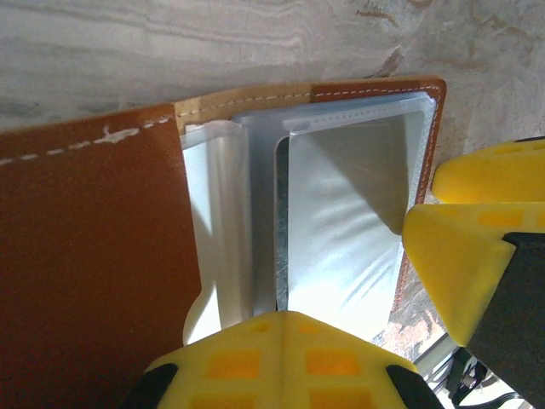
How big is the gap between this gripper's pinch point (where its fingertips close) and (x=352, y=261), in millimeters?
39

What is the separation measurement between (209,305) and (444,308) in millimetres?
68

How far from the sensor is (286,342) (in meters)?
0.071

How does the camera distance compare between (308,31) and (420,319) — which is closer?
(308,31)

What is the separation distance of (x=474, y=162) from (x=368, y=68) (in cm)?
7.0

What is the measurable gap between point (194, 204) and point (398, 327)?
0.523 feet

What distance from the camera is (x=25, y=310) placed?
6.1 cm

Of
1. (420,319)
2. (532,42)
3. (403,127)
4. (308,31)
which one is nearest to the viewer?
(308,31)

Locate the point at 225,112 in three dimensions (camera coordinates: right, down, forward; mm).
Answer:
(-12, -21, 77)

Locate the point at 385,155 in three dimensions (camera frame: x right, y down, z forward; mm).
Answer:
(35, -16, 107)

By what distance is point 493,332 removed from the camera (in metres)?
0.087

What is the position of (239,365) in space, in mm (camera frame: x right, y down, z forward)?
(-7, 31, 65)

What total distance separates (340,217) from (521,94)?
0.134 m

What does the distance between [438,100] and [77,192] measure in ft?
0.396

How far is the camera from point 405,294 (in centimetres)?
17.6

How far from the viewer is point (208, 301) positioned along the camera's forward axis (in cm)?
8.9

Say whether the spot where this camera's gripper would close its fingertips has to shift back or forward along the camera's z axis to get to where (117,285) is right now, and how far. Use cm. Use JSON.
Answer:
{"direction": "back", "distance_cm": 2.2}

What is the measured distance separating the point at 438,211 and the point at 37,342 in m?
0.107

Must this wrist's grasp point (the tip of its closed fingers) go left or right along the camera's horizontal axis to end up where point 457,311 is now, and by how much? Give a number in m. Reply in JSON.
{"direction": "right", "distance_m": 0.049}

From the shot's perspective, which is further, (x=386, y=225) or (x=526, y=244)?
(x=386, y=225)

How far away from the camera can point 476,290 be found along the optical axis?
3.37 inches

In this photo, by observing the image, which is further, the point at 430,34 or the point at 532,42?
the point at 532,42

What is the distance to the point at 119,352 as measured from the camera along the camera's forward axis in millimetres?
76

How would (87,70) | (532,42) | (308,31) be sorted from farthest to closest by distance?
(532,42)
(308,31)
(87,70)

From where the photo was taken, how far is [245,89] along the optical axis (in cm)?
7.9

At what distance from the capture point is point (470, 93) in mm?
139

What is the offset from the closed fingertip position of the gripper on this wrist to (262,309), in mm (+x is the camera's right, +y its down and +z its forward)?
(-5, -4, 7)
